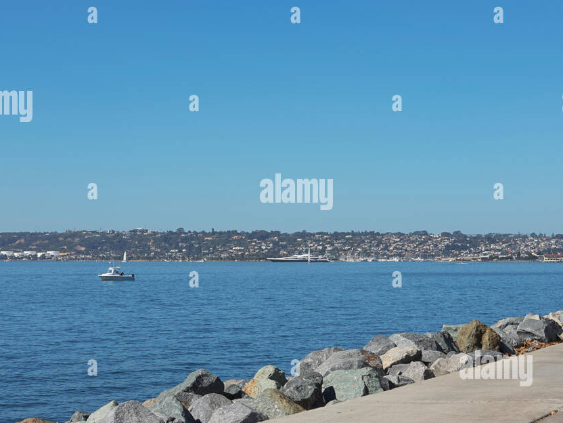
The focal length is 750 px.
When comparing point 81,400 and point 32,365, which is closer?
point 81,400

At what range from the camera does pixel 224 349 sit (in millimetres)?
34178

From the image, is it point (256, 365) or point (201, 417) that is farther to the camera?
point (256, 365)

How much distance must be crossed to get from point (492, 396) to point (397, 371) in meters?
5.71

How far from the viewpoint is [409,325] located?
44684 mm

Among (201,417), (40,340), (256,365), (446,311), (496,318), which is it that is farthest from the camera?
(446,311)

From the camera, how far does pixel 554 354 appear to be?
1335 centimetres

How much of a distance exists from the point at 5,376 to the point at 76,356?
553 cm

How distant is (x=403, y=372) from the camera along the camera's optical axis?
1372 cm

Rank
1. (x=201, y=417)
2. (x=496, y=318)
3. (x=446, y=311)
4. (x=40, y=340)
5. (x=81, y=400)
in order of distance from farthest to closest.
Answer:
(x=446, y=311)
(x=496, y=318)
(x=40, y=340)
(x=81, y=400)
(x=201, y=417)

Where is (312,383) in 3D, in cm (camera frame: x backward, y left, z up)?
(-1113, -47, -257)

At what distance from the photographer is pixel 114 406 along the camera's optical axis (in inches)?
510

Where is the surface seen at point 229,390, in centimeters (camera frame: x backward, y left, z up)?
(-1477, 104, -355)

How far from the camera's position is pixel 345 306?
214ft

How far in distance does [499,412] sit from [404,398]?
1.48 m

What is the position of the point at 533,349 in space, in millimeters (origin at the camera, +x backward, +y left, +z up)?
(-16374, -5583, -3047)

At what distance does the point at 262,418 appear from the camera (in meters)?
9.42

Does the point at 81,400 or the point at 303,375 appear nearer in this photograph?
the point at 303,375

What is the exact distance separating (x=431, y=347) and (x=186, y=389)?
6.77 m

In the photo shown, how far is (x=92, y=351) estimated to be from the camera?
114 ft

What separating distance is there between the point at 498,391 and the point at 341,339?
28145 mm

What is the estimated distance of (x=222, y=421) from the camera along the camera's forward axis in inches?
363

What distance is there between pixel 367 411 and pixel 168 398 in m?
3.91
